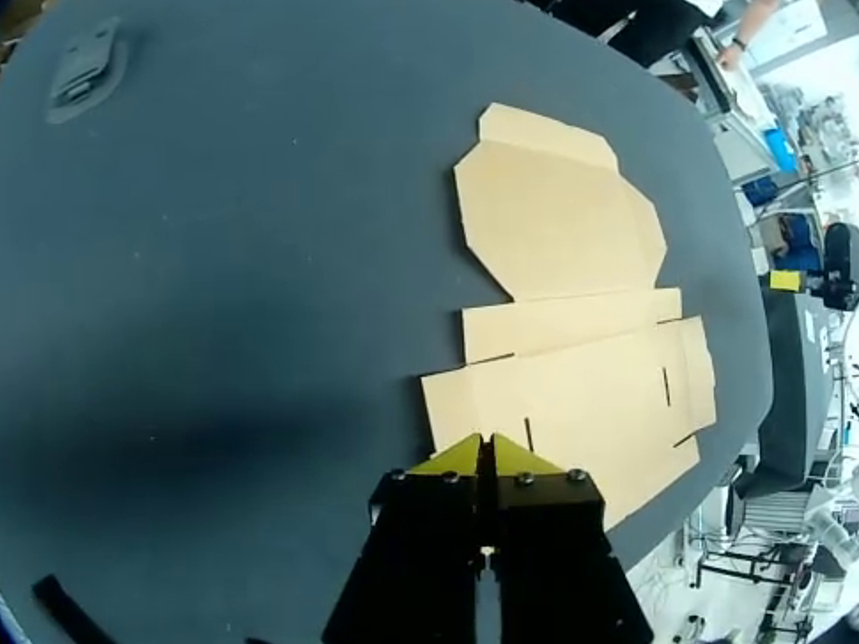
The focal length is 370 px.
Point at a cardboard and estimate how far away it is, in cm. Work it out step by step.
Pixel: (542, 324)
Edge pixels: (568, 298), (575, 344)
Apparent size = sqrt((575 - 568)^2 + (344 - 298)^2) = 47 px
Real size: about 3.8 cm
Distance from the camera = focal length * real size / apparent size = 370 * 3.8 / 47 = 29.9 cm
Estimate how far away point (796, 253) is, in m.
2.93
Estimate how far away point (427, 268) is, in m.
0.25
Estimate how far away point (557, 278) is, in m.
0.30
